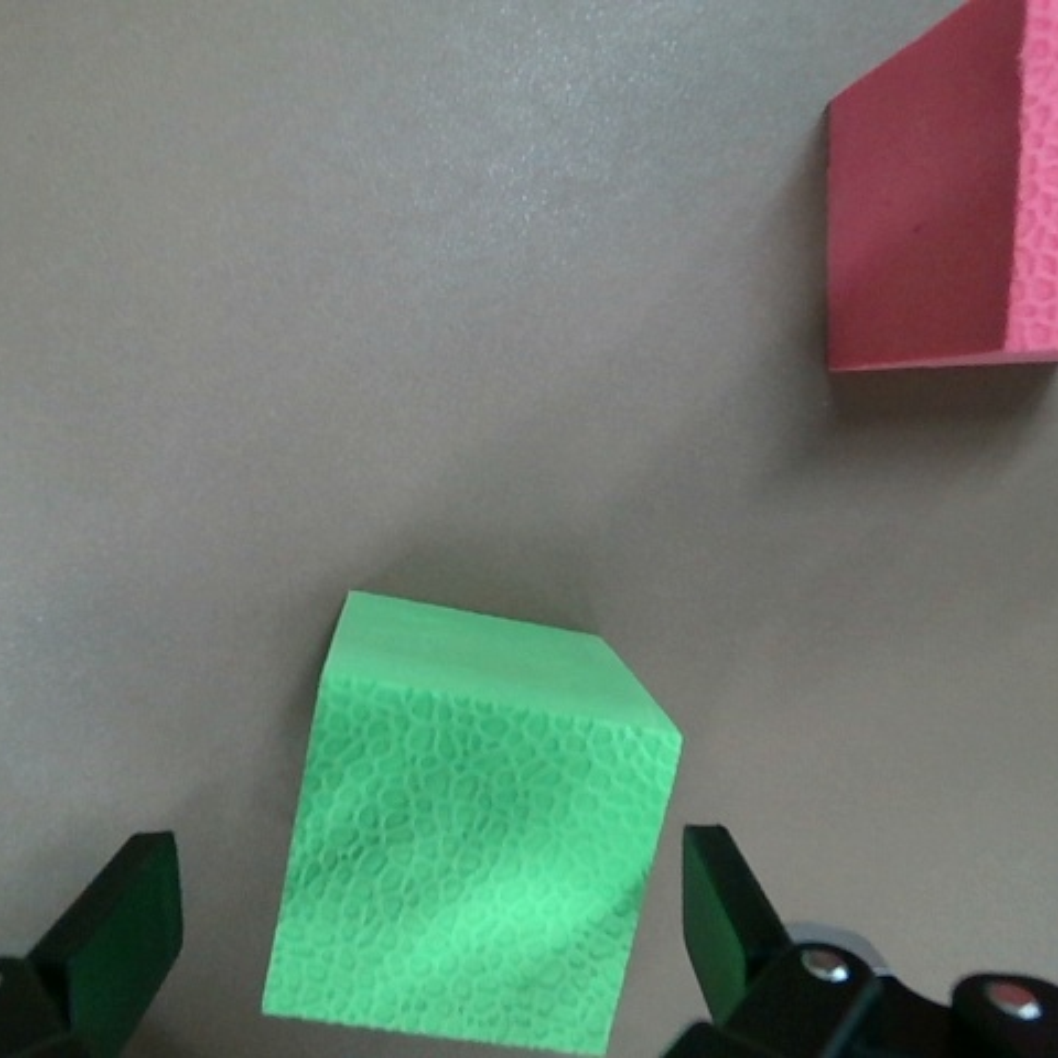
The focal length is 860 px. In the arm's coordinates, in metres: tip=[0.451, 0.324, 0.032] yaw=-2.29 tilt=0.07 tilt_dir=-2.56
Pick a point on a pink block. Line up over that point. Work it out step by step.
Pink block: at (1008, 159)
Where the gripper would land: (431, 842)
Offset right in the image ≈ 0.094 m
Offset up in the image ≈ 0.121 m
Image right, in the arm's axes = (cos(yaw), sin(yaw)) = (cos(-2.29), sin(-2.29)) = (-0.659, -0.752)
Image up, in the arm's axes = (-sin(yaw), cos(yaw)) = (0.752, -0.659)
Move = offset right × image right + offset up × image up = 0.094 × (-0.659, -0.752) + 0.121 × (0.752, -0.659) = (0.029, -0.150) m
New position = tip + move = (0.451, 0.324) + (0.029, -0.150) = (0.480, 0.174) m
Length of the move = √(0.029² + (-0.150)²) = 0.153 m
Lined up already (within 0.02 m)? 0.153 ≥ 0.02, so no
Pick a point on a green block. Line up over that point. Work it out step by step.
Green block: at (494, 761)
Where the gripper would land: (431, 842)
Offset right in the image ≈ 0.011 m
Offset up in the image ≈ 0.025 m
Image right, in the arm's axes = (cos(yaw), sin(yaw)) = (cos(-2.29), sin(-2.29)) = (-0.659, -0.752)
Image up, in the arm's axes = (-sin(yaw), cos(yaw)) = (0.752, -0.659)
Move = offset right × image right + offset up × image up = 0.011 × (-0.659, -0.752) + 0.025 × (0.752, -0.659) = (0.012, -0.025) m
New position = tip + move = (0.451, 0.324) + (0.012, -0.025) = (0.463, 0.299) m
Length of the move = √(0.012² + (-0.025)²) = 0.028 m
Lined up already (within 0.02 m)? 0.028 ≥ 0.02, so no
